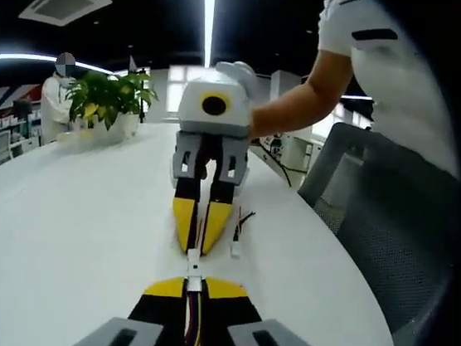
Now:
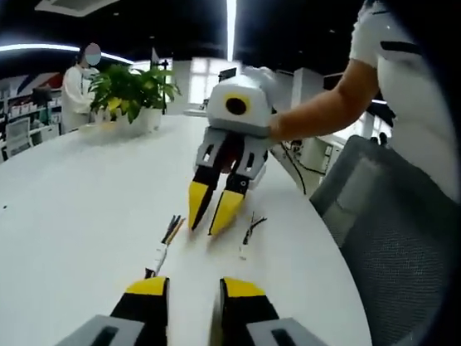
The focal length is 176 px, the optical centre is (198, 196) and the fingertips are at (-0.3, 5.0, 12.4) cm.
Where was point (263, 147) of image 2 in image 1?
[243, 148]
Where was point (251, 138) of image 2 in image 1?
[230, 139]
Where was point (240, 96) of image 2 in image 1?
[218, 94]
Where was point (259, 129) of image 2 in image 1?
[239, 129]
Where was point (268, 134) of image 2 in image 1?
[248, 133]
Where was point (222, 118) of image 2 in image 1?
[199, 120]
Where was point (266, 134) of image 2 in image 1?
[246, 134]
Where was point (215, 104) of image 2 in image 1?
[191, 104]
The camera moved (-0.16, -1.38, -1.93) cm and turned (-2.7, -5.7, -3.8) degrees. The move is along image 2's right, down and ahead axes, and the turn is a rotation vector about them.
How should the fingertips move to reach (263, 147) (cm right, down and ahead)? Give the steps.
Match in image 1: (243, 148)
Lens distortion: small
With the camera's turn undone = (243, 148) rotated by (2.7, 5.7, 3.8) degrees = (267, 141)
Disparity in y = 141 - 147 = -6 px, too small to triangulate
Depth ≈ 19.1 cm
Right of the camera ≈ 7.6 cm
Down from the camera ≈ -5.8 cm
From the fingertips = (right, down, depth) - fingertips = (7.6, -5.8, 19.1) - (-0.3, 5.0, 12.4) = (7.9, -10.8, 6.7) cm
Between the fingers? no
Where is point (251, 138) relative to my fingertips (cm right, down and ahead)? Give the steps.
Match in image 1: (230, 139)
Lens distortion: small
With the camera's turn undone = (230, 139) rotated by (2.7, 5.7, 3.8) degrees = (253, 131)
Disparity in y = 131 - 138 = -7 px, too small to triangulate
Depth ≈ 19.8 cm
Right of the camera ≈ 6.4 cm
Down from the camera ≈ -7.1 cm
From the fingertips = (right, down, depth) - fingertips = (6.4, -7.1, 19.8) - (-0.3, 5.0, 12.4) = (6.7, -12.1, 7.4) cm
Between the fingers? no
